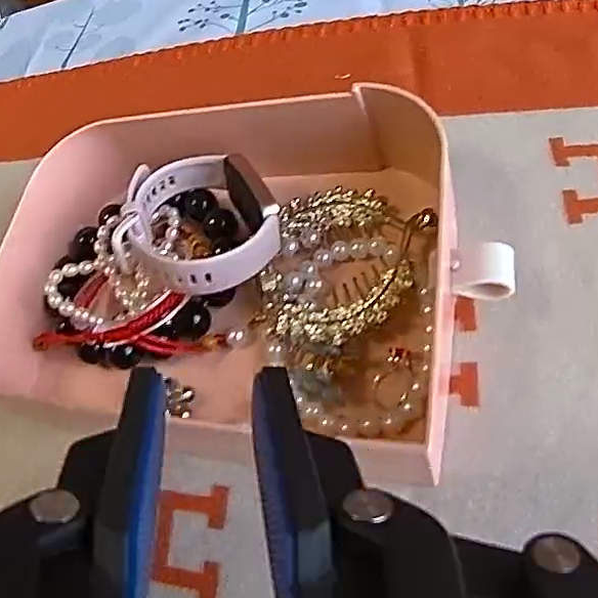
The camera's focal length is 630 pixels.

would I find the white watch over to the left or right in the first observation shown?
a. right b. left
b
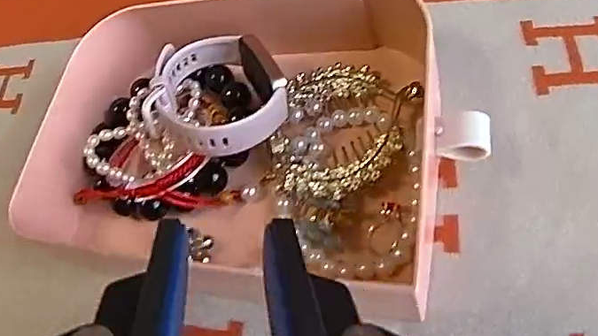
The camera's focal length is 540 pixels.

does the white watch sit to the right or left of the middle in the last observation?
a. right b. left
b
